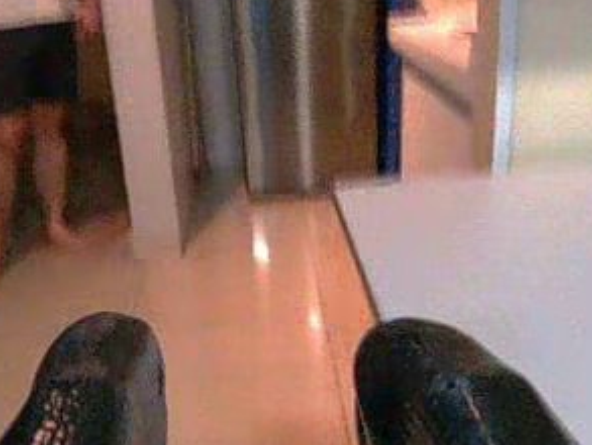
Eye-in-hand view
ok so the spot at 582,373 and the spot at 461,395, which one is further away from the camera in this shot The spot at 582,373.
How far does the camera sit from the spot at 532,423? Depth: 7.3cm.
What distance separates the spot at 97,399 from the camera? It's 7.2cm away.
In the actual world, the spot at 544,23 is how far from the spot at 97,399? About 79.7cm.
what depth is the spot at 544,23 at Roughly 80.4cm from the viewpoint.
The spot at 487,389 — depth? Around 7.7cm.
Is the spot at 93,417 less than 10cm from the camera? Yes
